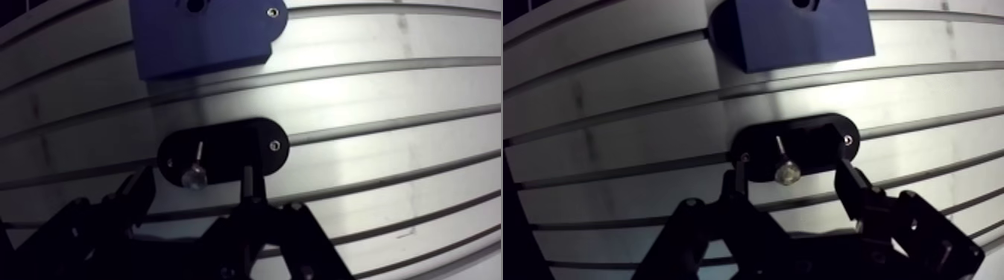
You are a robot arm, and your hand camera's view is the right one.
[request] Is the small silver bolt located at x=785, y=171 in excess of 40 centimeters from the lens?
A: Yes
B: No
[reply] B
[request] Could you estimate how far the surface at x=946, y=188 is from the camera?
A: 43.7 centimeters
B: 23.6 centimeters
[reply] B
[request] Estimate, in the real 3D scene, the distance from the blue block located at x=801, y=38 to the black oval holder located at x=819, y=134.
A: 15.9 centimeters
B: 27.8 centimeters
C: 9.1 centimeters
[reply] C
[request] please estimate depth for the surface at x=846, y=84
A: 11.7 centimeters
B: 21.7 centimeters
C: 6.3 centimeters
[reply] B
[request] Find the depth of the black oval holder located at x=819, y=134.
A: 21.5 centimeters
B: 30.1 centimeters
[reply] A
